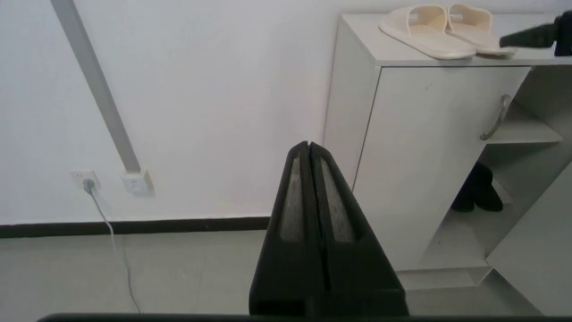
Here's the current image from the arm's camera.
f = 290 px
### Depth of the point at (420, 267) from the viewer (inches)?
~30.6 in.

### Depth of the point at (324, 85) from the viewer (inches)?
~25.7 in.

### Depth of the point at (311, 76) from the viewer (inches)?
~25.1 in.

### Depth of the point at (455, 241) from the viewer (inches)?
~32.5 in.

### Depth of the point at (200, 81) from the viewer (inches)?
~24.7 in.

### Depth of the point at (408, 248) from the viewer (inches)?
~27.2 in.

